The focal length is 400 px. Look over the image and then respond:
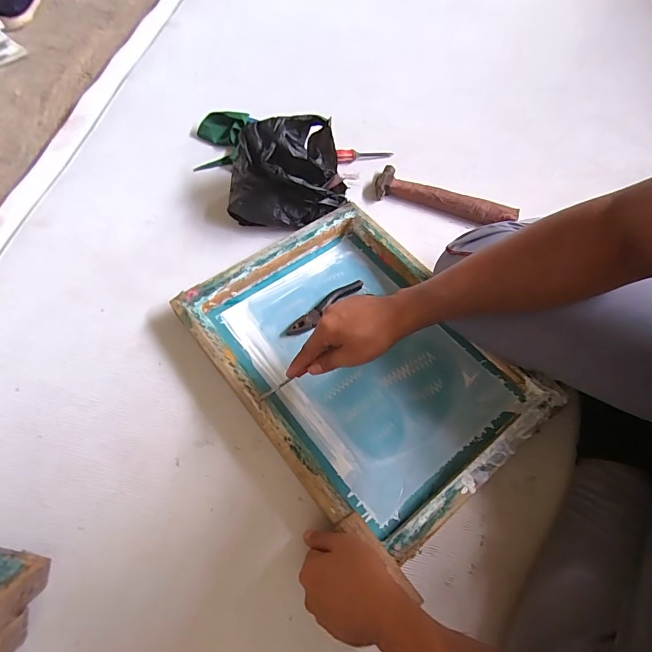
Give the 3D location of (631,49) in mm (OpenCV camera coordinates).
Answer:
(772, -699, 1002)

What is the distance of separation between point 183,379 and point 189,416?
0.06 metres

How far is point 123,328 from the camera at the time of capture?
59.1 cm

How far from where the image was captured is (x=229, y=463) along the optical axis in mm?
517

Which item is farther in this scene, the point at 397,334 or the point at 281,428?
the point at 281,428

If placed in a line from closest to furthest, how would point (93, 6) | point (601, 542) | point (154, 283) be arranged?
point (601, 542), point (154, 283), point (93, 6)

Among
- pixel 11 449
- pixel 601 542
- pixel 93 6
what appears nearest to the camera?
pixel 601 542

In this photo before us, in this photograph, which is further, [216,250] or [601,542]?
[216,250]

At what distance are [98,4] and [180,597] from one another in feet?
4.43

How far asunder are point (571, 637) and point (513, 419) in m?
0.25

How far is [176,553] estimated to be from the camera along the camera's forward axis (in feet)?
1.52

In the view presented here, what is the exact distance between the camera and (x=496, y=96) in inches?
33.67

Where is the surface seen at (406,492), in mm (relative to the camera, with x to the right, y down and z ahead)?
(103, 213, 510)

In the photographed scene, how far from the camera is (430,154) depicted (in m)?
0.84

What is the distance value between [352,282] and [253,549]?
0.40 m

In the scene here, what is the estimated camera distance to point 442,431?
55.1cm

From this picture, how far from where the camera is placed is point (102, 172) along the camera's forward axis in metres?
0.74

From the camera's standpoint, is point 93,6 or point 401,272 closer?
point 401,272

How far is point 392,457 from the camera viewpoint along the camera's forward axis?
0.53 m

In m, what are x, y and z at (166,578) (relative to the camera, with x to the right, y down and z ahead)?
(-0.182, 0.288, 0.453)

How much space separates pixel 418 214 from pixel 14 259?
67.2 centimetres

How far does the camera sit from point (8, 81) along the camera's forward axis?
34.28 inches

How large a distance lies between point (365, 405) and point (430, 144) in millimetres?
587
